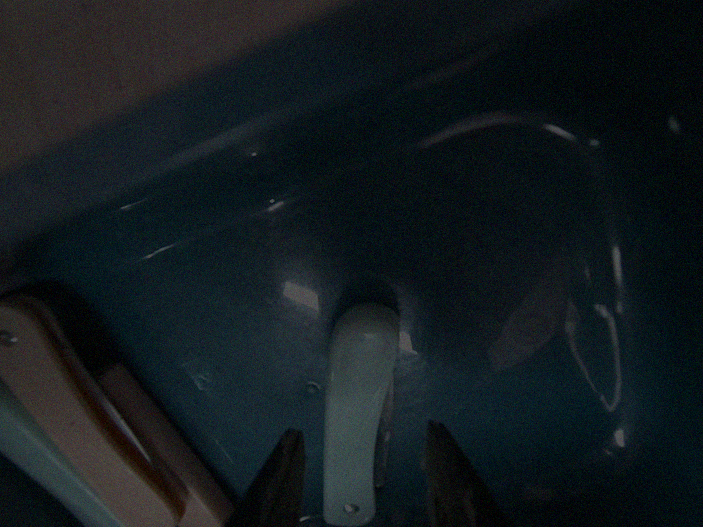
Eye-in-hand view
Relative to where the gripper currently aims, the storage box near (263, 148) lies 3 centimetres left and 8 centimetres up.
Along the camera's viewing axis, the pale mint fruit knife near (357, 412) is 11 centimetres out.
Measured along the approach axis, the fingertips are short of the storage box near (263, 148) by 3 centimetres.
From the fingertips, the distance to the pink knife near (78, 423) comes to 10 centimetres.
